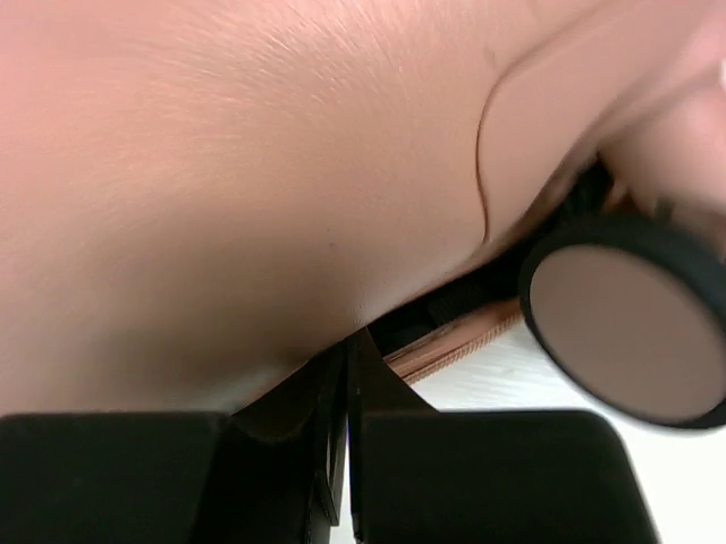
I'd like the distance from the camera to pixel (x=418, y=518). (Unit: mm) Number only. 29
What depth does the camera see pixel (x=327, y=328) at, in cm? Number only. 12.1
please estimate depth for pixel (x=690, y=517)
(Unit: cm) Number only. 24.4
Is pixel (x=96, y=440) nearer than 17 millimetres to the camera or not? No
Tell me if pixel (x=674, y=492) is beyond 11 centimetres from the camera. Yes
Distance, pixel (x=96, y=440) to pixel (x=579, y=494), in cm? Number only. 3.4
